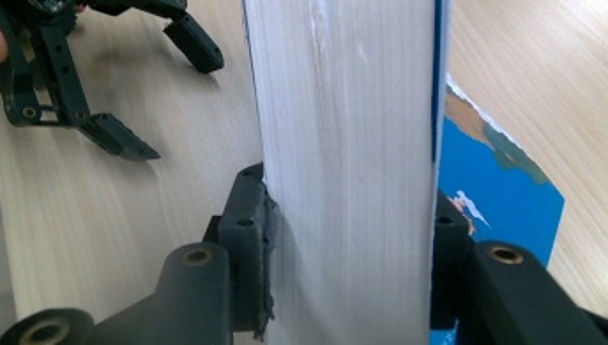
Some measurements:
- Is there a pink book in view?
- no
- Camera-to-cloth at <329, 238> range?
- I can't find the cloth in this picture.
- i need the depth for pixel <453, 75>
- 0.317 meters, roughly.
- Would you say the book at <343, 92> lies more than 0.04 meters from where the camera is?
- yes
